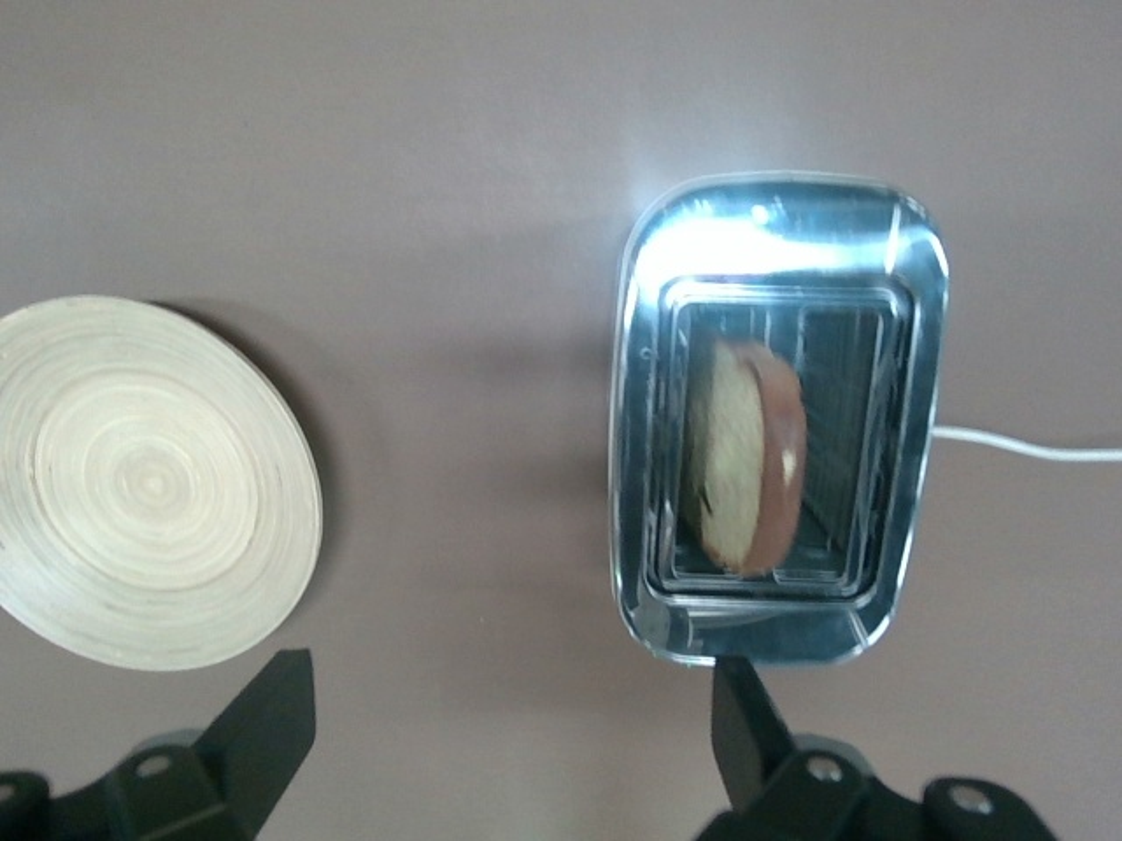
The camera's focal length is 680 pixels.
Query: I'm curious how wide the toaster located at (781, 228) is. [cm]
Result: 15.9
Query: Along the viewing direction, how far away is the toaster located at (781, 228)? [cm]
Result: 30.6
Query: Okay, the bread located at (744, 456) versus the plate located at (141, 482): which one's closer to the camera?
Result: bread
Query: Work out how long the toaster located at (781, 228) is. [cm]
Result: 24.9
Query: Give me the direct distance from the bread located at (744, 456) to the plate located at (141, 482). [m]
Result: 0.492
